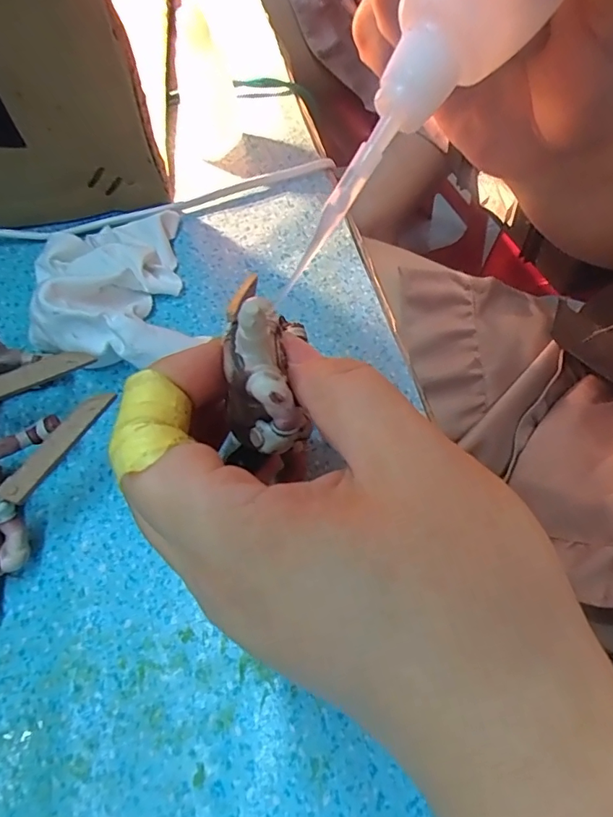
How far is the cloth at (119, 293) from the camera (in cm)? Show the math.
Edge pixels: (29, 337), (208, 337)
True span ≈ 7.7 cm
Apparent span = 208 − 29 = 179 px
Focal length ≈ 470 px
Depth = focal length × true span / apparent span = 470 × 7.7 / 179 = 20.2 cm
